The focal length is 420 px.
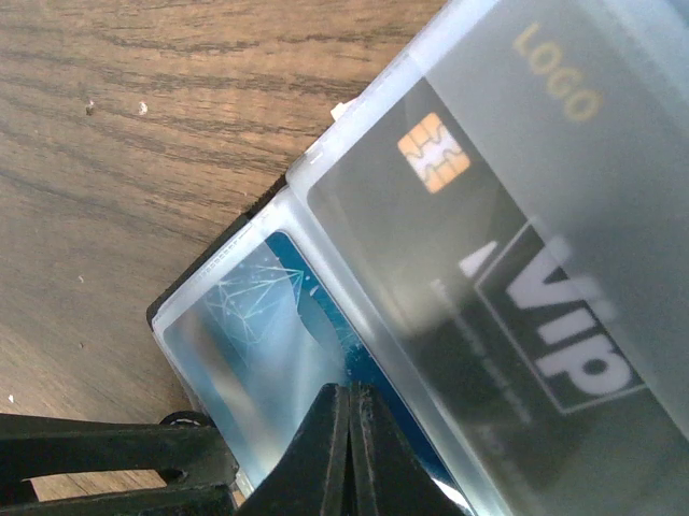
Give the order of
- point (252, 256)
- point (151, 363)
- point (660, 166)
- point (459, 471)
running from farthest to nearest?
point (151, 363)
point (252, 256)
point (459, 471)
point (660, 166)

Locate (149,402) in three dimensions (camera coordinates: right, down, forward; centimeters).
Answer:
(-6.9, 5.2, 14.9)

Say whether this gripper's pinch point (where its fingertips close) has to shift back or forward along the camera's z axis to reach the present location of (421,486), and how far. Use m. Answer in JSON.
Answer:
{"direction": "back", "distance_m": 0.040}

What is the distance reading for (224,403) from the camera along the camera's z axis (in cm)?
11.3

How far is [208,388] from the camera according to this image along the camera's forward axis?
11.5 centimetres

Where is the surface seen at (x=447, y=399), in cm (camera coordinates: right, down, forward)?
(1.9, 2.6, 7.7)

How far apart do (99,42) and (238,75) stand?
56mm

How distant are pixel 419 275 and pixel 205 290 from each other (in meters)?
0.061

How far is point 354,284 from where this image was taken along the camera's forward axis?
85mm

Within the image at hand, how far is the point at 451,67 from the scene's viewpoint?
6.4 cm

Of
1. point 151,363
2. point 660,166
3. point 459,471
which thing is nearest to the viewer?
point 660,166

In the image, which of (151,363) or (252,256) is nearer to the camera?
(252,256)

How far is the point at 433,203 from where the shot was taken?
0.071 m

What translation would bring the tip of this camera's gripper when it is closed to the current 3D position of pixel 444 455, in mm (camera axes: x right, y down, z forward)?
(18, 4, -13)

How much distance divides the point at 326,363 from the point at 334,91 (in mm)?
60

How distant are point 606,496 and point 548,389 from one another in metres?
0.018

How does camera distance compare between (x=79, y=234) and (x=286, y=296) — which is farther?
(x=79, y=234)

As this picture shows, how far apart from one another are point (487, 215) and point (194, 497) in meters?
0.081

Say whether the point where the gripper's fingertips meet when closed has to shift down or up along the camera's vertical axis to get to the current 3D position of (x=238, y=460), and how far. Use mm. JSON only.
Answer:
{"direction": "down", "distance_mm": 22}

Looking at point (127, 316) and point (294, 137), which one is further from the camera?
point (127, 316)

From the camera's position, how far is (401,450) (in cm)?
6.3

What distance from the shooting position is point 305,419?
0.242ft

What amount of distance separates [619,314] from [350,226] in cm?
4.6

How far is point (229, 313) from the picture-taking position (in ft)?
0.353

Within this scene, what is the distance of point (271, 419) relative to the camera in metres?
0.106

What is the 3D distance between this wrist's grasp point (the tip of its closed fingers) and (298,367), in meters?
0.015

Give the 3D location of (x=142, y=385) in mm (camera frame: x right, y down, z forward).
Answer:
(-71, 46, 149)
